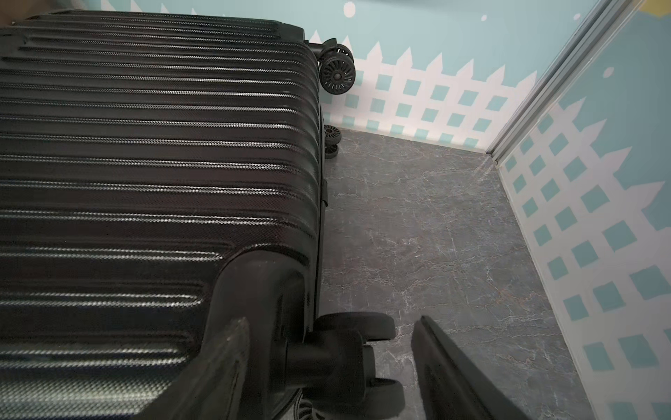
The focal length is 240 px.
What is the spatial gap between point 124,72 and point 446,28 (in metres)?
0.481

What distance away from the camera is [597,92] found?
0.381m

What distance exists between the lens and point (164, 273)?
119mm

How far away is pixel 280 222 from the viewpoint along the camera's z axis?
0.140m

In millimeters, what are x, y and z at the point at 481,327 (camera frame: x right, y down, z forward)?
(208, 157, 324)

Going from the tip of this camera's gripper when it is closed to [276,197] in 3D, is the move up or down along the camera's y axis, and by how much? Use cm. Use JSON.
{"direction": "up", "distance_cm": 5.5}

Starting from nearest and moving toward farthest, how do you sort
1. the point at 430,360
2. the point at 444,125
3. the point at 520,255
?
the point at 430,360 → the point at 520,255 → the point at 444,125

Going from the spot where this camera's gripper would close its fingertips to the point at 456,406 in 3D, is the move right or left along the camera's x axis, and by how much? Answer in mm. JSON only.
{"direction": "right", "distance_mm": 34}

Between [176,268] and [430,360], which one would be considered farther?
[176,268]

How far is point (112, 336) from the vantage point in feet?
0.340

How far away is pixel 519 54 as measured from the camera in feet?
1.411

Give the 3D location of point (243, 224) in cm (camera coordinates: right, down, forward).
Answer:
(-5.1, 1.0, 13.6)

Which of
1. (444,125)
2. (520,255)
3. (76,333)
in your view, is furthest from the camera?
(444,125)

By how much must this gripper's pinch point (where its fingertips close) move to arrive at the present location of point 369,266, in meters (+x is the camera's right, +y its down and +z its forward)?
(0.058, 0.037, 0.263)

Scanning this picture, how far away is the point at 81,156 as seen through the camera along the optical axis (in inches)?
6.03

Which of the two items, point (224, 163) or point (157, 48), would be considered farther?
point (157, 48)

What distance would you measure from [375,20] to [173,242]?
48.1cm

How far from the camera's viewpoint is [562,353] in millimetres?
315

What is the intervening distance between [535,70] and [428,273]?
1.376 feet

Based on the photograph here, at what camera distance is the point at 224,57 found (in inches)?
9.83

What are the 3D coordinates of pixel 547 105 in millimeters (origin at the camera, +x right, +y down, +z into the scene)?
(430, -182, 465)

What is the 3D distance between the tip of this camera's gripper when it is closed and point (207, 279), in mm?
70

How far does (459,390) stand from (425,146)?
54.6 cm

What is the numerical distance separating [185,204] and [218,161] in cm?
3.6

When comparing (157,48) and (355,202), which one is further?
(355,202)

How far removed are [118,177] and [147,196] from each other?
0.026 m

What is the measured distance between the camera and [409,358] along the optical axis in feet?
0.959
